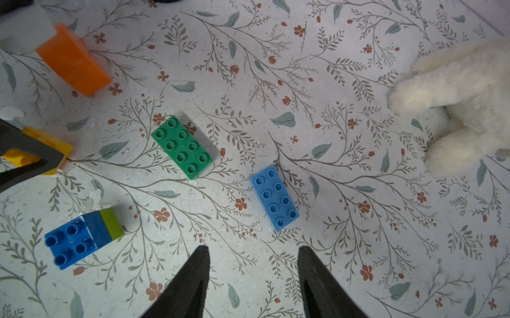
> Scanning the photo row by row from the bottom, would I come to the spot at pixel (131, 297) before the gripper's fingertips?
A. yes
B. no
A.
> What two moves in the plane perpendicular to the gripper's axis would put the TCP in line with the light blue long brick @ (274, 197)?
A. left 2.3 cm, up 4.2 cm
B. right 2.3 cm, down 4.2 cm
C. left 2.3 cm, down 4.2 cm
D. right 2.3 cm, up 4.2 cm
B.
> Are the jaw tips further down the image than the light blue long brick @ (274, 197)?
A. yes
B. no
A.
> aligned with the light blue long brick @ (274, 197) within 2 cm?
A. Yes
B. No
B.
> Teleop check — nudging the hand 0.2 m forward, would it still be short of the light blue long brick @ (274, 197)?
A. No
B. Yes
A.
